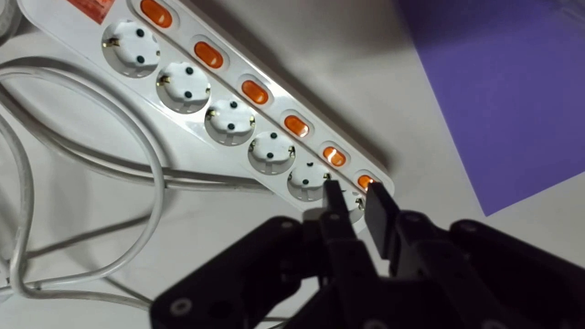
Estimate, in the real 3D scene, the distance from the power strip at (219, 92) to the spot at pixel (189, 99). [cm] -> Approx. 3.2 cm
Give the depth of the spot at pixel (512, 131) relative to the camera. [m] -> Approx. 0.319 m
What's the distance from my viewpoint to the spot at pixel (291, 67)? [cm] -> Approx. 28.2 cm
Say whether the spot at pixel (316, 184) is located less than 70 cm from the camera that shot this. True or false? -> True
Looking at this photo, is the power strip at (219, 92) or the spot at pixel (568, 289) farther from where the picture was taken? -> The power strip at (219, 92)
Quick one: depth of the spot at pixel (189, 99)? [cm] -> Approx. 26.8 cm
